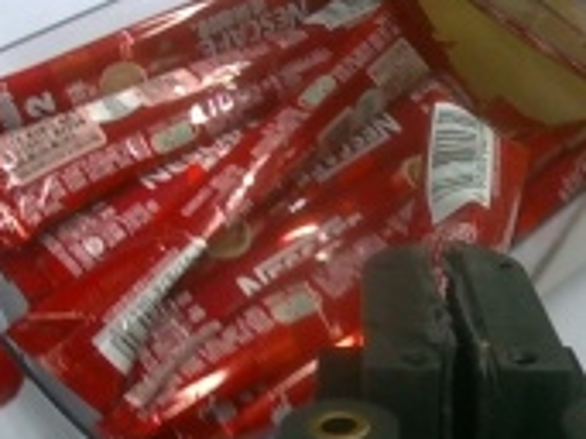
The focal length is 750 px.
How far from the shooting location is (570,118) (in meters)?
0.213

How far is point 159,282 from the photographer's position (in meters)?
0.168

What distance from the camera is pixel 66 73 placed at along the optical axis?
0.652ft

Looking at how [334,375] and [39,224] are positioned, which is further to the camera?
[39,224]

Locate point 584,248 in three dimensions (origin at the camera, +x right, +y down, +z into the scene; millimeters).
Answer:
(91, 9, 223)

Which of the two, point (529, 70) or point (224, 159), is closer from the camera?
point (224, 159)

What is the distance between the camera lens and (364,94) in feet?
0.684

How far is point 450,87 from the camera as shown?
0.232 metres

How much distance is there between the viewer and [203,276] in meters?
0.185

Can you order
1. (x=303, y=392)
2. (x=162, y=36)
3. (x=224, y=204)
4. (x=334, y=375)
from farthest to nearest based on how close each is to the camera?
(x=162, y=36)
(x=224, y=204)
(x=303, y=392)
(x=334, y=375)

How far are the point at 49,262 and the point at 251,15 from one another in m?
0.091

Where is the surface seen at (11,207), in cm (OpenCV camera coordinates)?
(-6.7, -0.3, 18.7)

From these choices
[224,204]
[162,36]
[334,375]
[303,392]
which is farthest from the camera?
[162,36]

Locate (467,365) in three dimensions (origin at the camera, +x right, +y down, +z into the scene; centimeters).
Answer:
(1.9, 1.6, 8.0)

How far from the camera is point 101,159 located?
0.193m

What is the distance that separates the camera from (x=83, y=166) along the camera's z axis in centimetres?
19.1

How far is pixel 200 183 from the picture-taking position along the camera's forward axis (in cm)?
19.1

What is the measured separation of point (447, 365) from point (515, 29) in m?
0.118

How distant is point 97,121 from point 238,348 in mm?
73

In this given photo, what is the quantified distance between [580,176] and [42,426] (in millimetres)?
157

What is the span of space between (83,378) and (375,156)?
0.100 meters

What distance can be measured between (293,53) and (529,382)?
0.159m
